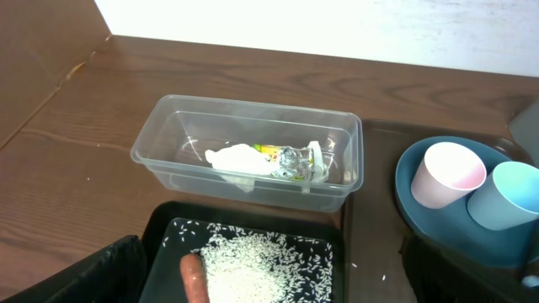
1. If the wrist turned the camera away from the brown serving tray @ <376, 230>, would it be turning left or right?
Left.
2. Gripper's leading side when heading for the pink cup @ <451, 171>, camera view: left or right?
Right.
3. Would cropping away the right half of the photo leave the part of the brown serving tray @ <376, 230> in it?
No.
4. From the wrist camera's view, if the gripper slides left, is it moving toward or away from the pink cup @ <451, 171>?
Away from.
